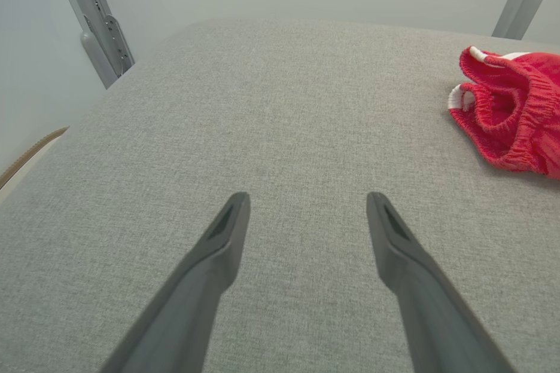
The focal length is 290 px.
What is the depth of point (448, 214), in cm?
20.1
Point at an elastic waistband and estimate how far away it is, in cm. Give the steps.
Pixel: (520, 117)
Edges: (489, 161), (517, 61)
Apparent size = √((517 − 489)² + (161 − 61)²) = 104 px
True size ≈ 7.4 cm
Depth = focal length × true size / apparent size = 290 × 7.4 / 104 = 20.6 cm
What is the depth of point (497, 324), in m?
0.164
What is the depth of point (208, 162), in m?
0.232
